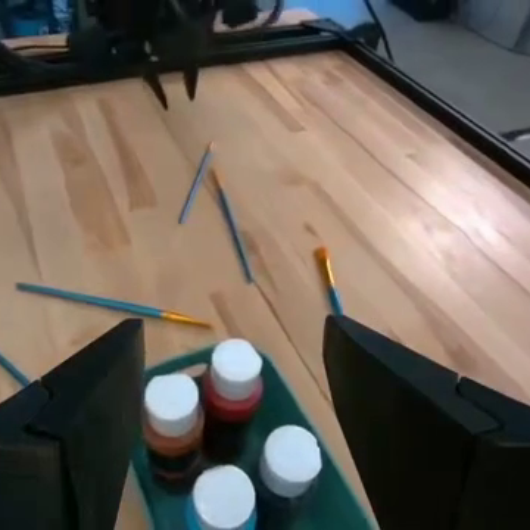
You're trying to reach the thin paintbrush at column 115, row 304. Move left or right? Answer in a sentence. I'd say left.
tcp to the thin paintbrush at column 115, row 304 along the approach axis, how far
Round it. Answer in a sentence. The thin paintbrush at column 115, row 304 is 0.27 meters ahead.
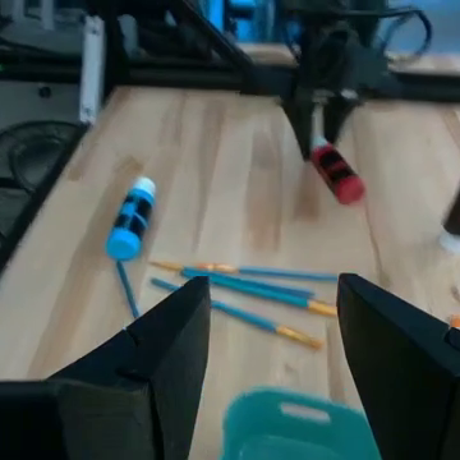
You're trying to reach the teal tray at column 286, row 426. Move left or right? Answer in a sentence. I'd say right.
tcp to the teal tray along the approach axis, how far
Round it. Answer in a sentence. The teal tray is 0.13 meters ahead.
